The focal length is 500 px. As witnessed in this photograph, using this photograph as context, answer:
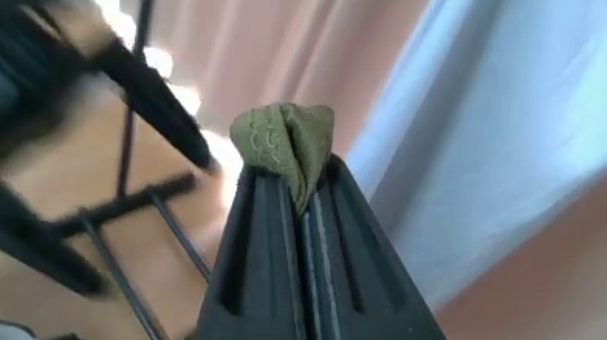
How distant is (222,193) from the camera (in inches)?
44.51

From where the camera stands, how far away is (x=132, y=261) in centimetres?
95.1

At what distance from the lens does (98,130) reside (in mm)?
1124

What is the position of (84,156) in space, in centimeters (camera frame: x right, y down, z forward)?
(-48.3, -2.9, 106.8)

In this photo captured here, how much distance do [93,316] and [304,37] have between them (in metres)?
0.616

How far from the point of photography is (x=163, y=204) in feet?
3.441

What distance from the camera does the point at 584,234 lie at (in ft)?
2.311

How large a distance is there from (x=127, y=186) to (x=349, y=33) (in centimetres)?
57.9

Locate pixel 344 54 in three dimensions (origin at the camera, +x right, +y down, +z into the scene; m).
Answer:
(0.064, -0.183, 0.816)

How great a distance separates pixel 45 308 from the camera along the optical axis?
2.777 ft

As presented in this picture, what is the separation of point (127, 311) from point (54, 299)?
0.132 metres

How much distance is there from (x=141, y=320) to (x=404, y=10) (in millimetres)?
680

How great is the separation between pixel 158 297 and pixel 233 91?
433mm

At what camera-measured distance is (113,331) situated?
861 millimetres

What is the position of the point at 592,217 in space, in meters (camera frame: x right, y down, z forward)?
(0.374, 0.062, 0.687)

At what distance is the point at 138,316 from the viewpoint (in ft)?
2.914

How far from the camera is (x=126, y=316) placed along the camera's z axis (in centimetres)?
88.3

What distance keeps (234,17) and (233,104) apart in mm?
186
